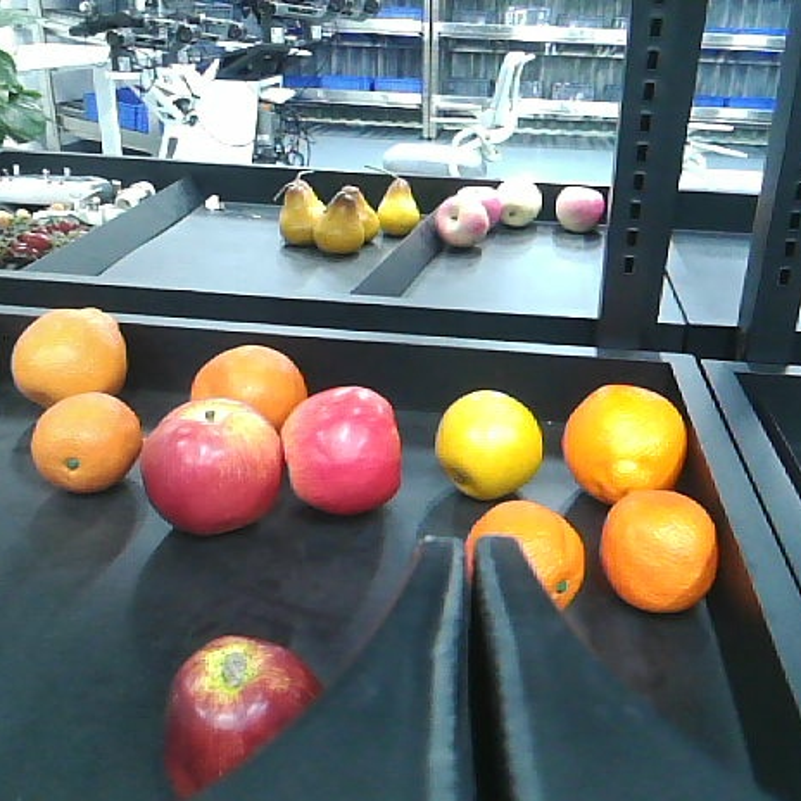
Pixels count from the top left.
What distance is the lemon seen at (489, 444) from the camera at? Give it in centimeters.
63.3
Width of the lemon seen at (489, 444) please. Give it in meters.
0.078
